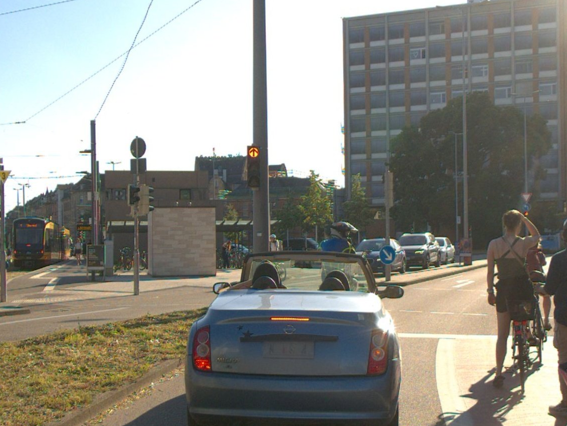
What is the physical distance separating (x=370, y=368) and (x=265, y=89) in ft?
37.5

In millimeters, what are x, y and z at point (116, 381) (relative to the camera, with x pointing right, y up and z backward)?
(-1642, -1572, -7889)

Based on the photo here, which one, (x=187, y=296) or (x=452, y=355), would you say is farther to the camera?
(x=187, y=296)

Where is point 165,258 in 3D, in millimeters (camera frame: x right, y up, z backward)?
(-5008, -1838, -34332)

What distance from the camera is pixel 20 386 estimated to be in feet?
24.9

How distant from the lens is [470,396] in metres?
8.08

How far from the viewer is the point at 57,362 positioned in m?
9.06

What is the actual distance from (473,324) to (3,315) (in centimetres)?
1025

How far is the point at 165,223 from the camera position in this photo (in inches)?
1355

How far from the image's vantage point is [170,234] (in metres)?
34.4

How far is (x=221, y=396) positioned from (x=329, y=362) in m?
0.80

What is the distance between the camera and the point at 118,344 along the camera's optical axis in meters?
10.6

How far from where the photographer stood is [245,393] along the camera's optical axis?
18.6 ft

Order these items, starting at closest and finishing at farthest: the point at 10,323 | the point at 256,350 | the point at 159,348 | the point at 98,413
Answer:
the point at 256,350 → the point at 98,413 → the point at 159,348 → the point at 10,323

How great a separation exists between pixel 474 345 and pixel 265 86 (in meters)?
7.09

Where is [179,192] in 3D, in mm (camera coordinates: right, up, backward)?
(-9288, 1760, -72570)

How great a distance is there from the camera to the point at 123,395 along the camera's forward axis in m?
7.64

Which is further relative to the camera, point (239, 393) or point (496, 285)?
point (496, 285)

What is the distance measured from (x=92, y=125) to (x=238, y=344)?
1380 inches

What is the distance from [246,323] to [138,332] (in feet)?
19.8

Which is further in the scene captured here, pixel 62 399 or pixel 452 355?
pixel 452 355

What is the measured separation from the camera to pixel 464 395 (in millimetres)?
8040

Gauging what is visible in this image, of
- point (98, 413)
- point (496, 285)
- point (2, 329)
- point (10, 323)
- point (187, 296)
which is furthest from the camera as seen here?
point (187, 296)
